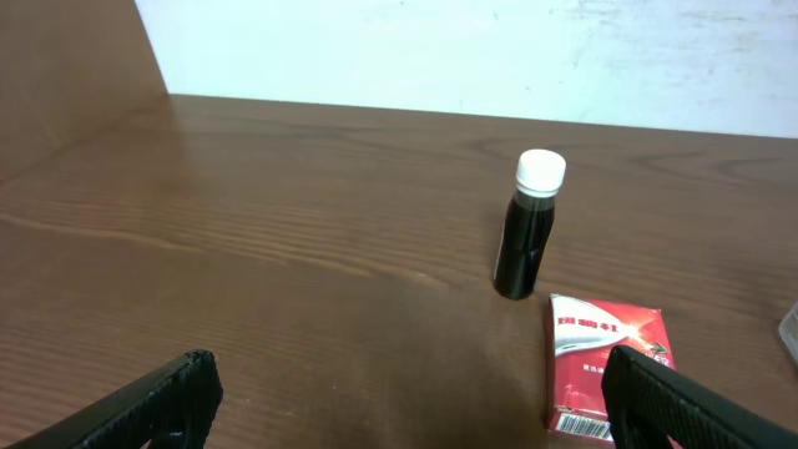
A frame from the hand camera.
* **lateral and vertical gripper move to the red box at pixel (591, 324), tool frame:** 121 mm right, 98 mm down
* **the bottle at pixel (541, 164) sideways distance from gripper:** 88 mm right
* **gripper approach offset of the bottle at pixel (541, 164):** 173 mm
